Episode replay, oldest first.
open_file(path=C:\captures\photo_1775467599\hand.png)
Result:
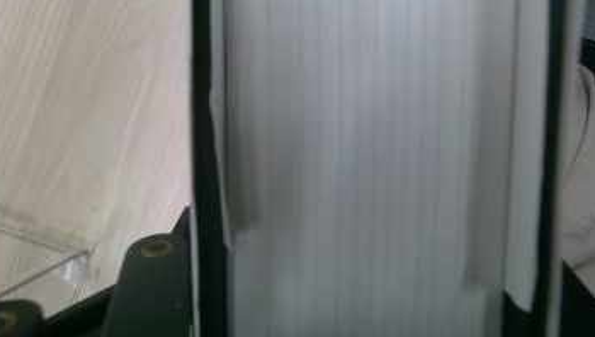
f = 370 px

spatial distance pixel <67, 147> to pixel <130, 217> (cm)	6.3
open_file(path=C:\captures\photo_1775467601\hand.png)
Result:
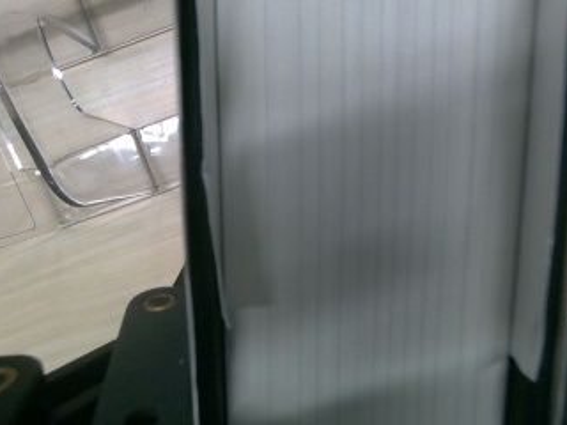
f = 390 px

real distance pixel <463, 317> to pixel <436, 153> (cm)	2.6
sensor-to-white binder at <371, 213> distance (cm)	5.6
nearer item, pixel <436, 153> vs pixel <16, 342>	pixel <436, 153>
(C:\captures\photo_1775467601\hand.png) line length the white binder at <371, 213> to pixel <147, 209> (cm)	24.5
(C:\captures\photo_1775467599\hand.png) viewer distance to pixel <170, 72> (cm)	24.4
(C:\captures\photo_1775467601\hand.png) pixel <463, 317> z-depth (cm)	5.9
